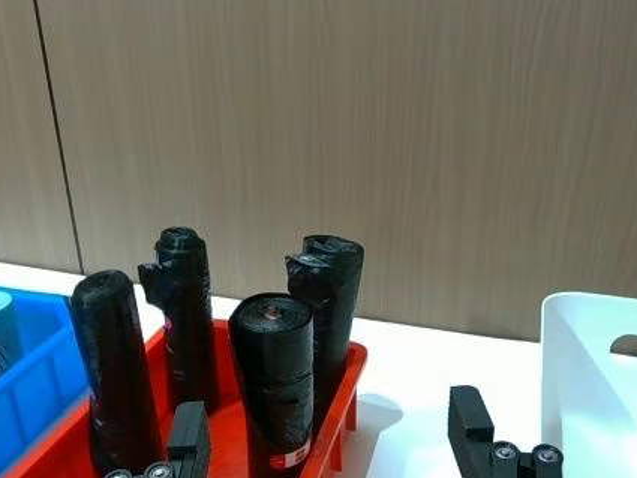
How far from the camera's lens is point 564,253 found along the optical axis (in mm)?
566

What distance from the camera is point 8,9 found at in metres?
0.651

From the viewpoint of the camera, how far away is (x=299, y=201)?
631 mm

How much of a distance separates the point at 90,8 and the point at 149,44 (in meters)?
0.077

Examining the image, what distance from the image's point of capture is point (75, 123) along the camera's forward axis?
682 millimetres

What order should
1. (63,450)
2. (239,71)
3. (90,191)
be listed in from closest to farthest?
1. (63,450)
2. (239,71)
3. (90,191)

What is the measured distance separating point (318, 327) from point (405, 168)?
0.219 meters

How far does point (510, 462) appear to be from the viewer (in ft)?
0.462

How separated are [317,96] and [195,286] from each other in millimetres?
237

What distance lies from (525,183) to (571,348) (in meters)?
0.161

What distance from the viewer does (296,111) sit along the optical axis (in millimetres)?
594

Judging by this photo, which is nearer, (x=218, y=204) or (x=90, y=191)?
(x=218, y=204)

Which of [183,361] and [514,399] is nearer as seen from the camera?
[183,361]

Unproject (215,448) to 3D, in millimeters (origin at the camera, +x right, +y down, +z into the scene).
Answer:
(-81, 164, 464)

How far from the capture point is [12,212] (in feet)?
2.493

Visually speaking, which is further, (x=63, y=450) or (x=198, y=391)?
(x=198, y=391)

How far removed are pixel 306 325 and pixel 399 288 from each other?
1.055 feet

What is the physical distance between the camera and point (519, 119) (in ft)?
1.744

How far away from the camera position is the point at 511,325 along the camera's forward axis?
0.610 metres

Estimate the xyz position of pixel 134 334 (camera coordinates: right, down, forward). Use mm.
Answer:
(-117, 61, 375)

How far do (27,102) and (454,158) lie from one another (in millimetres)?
498

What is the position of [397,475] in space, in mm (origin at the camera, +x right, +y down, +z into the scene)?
(59, 177, 443)

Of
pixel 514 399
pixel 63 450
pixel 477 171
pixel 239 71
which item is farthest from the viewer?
pixel 239 71
